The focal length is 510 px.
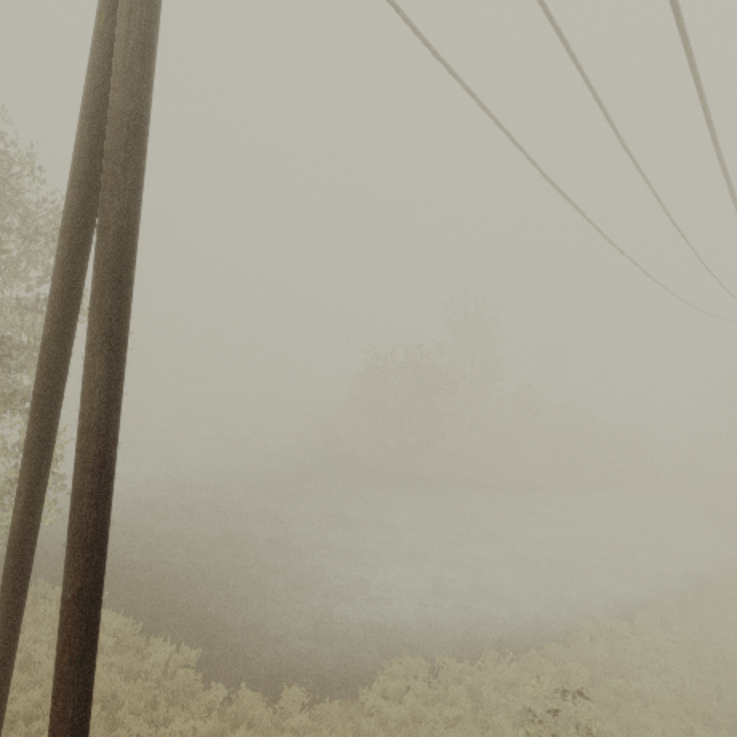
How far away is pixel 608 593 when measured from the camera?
19.2 m

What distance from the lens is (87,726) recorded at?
3.16 meters

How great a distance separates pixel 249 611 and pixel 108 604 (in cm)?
349

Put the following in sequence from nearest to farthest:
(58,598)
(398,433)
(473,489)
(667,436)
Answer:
(58,598) → (473,489) → (398,433) → (667,436)

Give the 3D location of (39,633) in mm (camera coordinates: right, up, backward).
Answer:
(-6867, -5546, -9757)

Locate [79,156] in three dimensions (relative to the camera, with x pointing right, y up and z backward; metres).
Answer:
(-1.97, 1.43, -3.38)

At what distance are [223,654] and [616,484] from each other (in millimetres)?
31082

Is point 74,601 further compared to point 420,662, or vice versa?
point 420,662

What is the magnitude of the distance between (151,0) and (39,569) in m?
14.1

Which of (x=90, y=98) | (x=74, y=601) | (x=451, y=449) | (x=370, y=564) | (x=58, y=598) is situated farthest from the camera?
(x=451, y=449)

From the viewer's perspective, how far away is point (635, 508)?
104 ft

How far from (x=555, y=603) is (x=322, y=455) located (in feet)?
45.4

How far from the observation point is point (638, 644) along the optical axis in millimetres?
15171

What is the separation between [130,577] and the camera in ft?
42.5

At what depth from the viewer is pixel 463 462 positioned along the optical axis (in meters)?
31.3

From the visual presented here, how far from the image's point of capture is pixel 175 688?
924 cm

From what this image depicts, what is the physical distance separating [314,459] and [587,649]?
1572 cm

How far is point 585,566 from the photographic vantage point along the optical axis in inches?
843

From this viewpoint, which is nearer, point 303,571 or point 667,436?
point 303,571

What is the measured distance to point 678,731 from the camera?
11938mm

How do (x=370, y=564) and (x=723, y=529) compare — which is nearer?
(x=370, y=564)
